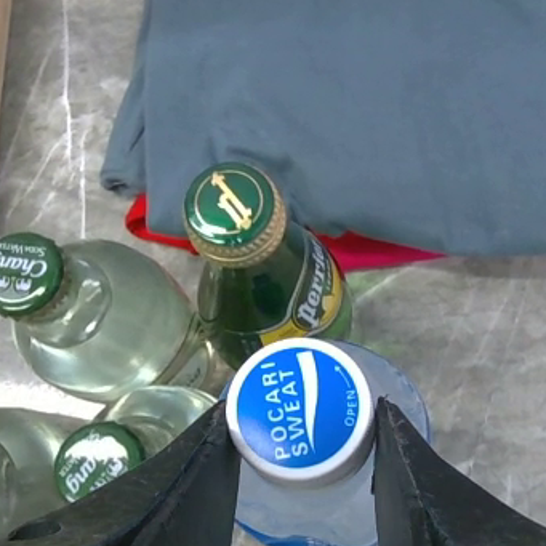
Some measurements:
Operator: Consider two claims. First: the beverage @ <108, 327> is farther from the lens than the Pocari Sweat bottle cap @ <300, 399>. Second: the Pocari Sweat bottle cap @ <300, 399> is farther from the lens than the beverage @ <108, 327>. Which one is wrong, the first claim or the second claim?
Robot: the second claim
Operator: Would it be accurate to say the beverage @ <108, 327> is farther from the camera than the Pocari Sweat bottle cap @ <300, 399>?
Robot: yes
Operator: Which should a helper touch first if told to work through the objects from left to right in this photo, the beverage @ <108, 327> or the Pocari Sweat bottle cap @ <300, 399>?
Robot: the beverage
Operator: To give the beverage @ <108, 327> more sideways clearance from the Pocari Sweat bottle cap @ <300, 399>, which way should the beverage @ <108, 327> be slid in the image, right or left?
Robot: left
